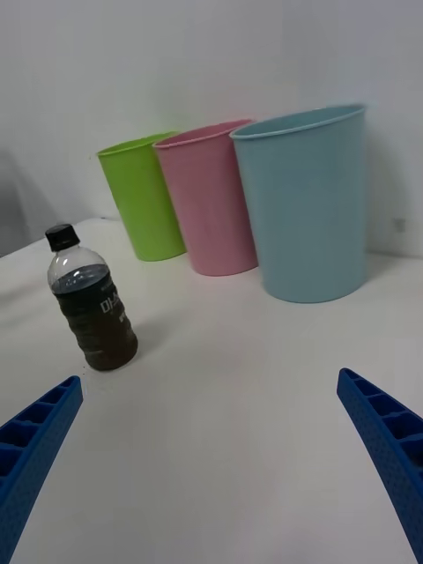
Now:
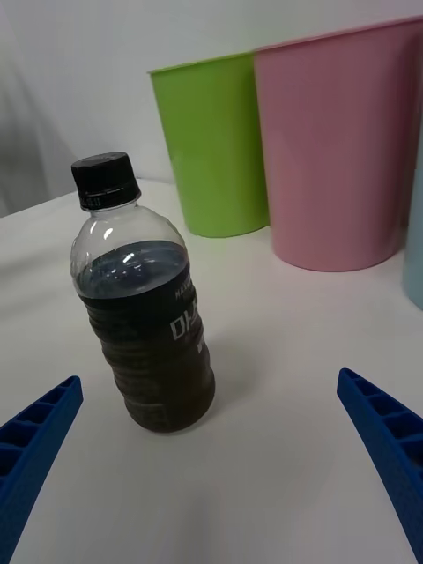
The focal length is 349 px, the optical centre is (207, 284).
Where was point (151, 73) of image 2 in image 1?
[98, 155]
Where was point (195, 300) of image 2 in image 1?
[115, 292]
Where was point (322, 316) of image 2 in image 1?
[209, 303]
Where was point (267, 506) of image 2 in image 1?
[156, 392]
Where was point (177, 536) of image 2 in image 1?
[110, 410]
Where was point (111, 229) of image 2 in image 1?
[66, 260]
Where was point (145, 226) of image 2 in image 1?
[83, 257]
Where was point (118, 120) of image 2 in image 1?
[83, 175]
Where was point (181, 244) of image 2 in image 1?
[104, 264]
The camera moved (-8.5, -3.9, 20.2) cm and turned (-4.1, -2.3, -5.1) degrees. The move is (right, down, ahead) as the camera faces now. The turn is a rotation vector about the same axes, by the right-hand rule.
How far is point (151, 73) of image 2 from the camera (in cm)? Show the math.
In image 1: (98, 155)
Lens distortion: small
Corrected for the turn = (98, 155) rotated by (4.1, 2.3, 5.1) degrees = (123, 119)
Shift in y = 119 - 73 = 46 px
Pixels from centre = 119 - 284 = -165 px
Depth = (focal length · move down - pixels from centre · move ahead) / shift = (349 · (-3.9) - (-165) · 20.2) / 46 = (-1361.1 - (-3333)) / 46 = 1971.9 / 46 = 42.9 cm
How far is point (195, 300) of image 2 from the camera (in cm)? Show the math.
In image 1: (115, 292)
Lens distortion: small
Corrected for the turn = (115, 292) rotated by (4.1, 2.3, 5.1) degrees = (130, 260)
Shift in x = 130 - 195 = -65 px
Pixels from centre = 130 - 207 = -77 px
Depth = (focal length · move right - pixels from centre · move ahead) / shift = (349 · (-8.5) - (-77) · 20.2) / (-65) = (-2966.5 - (-1555.4)) / (-65) = -1411.1 / (-65) = 21.7 cm
